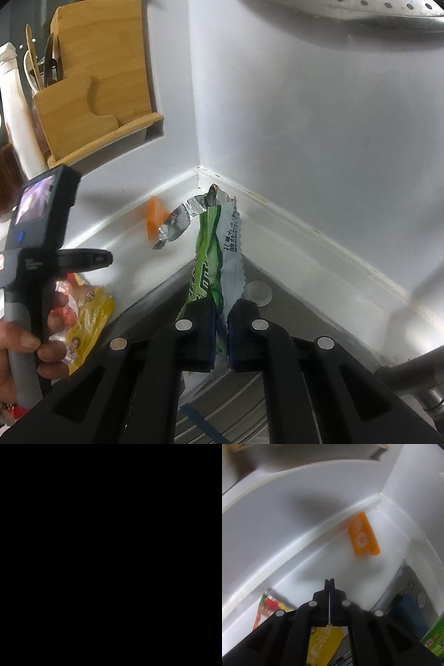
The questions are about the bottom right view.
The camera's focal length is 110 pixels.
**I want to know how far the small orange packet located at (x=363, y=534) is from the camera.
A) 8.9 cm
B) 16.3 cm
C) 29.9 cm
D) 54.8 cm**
B) 16.3 cm

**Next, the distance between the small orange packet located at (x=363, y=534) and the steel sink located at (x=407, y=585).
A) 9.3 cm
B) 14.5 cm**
B) 14.5 cm

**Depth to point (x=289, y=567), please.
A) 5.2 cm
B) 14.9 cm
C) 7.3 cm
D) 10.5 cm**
B) 14.9 cm

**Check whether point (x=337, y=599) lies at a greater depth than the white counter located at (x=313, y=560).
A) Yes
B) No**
B) No

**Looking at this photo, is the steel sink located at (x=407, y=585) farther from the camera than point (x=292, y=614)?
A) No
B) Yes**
B) Yes

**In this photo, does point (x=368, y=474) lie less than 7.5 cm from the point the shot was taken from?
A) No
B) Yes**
A) No

